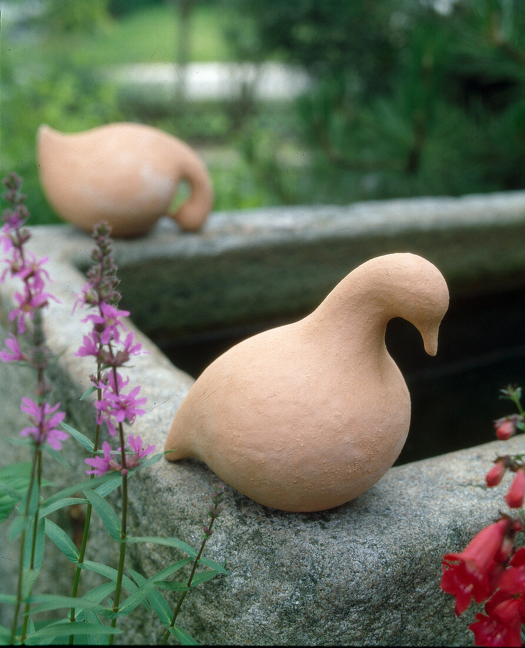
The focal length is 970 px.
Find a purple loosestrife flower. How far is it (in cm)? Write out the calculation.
Pixel: (43, 423)
Edge pixels: (25, 397), (60, 448)
Apparent size = sqrt((60 - 25)^2 + (448 - 397)^2) = 62 px
Real size: about 2.1 cm
Distance = focal length * real size / apparent size = 970 * 2.1 / 62 = 32.9 cm
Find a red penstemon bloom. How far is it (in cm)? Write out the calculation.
Pixel: (475, 567)
Edge pixels: (456, 615), (505, 518)
Apparent size = sqrt((505 - 456)^2 + (615 - 518)^2) = 109 px
Real size: about 3.9 cm
Distance = focal length * real size / apparent size = 970 * 3.9 / 109 = 34.7 cm
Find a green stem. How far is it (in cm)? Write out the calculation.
Pixel: (87, 518)
Edge pixels: (70, 644), (99, 362)
Apparent size = sqrt((99 - 70)^2 + (644 - 362)^2) = 283 px
Real size: about 11.4 cm
Distance = focal length * real size / apparent size = 970 * 11.4 / 283 = 39.1 cm
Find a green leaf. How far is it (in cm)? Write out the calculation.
Pixel: (72, 630)
Edge pixels: (27, 635), (121, 630)
Apparent size = sqrt((121 - 27)^2 + (635 - 630)^2) = 94 px
Real size: about 3.5 cm
Distance = focal length * real size / apparent size = 970 * 3.5 / 94 = 36.1 cm
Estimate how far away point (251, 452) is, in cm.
41.4
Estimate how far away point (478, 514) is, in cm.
44.9
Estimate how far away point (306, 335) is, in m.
0.43
